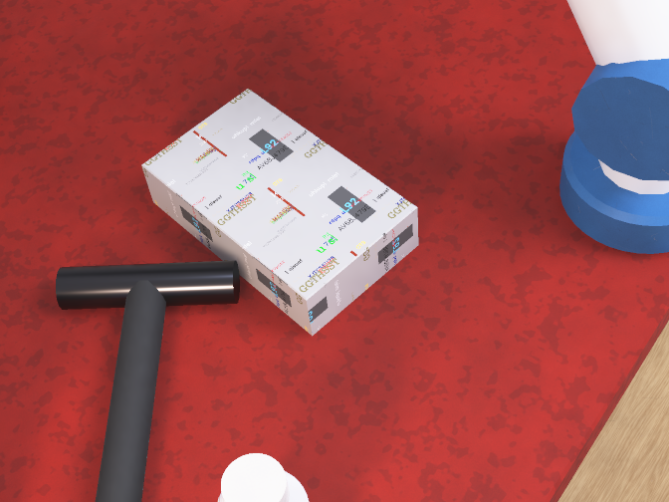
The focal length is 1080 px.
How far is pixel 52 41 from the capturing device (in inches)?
32.70

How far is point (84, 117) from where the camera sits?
777 mm

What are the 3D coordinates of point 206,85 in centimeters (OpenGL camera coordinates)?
(-9.4, 12.2, -78.7)

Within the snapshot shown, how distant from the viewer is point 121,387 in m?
0.606

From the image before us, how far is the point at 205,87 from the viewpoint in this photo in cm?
78.6

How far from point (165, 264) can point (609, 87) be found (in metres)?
0.279

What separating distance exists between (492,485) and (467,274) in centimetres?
14.0

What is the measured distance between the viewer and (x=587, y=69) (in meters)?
0.765

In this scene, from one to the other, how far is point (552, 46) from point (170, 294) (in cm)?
33.6

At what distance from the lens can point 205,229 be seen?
674 millimetres

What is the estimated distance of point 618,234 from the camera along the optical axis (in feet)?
2.144

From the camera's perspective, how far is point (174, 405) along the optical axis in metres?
0.626

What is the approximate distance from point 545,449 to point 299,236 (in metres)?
0.187

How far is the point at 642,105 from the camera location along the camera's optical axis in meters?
0.580

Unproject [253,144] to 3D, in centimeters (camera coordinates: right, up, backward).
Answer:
(-5.2, 6.8, -69.3)

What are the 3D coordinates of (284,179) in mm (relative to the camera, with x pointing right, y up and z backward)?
(-31, 45, -673)
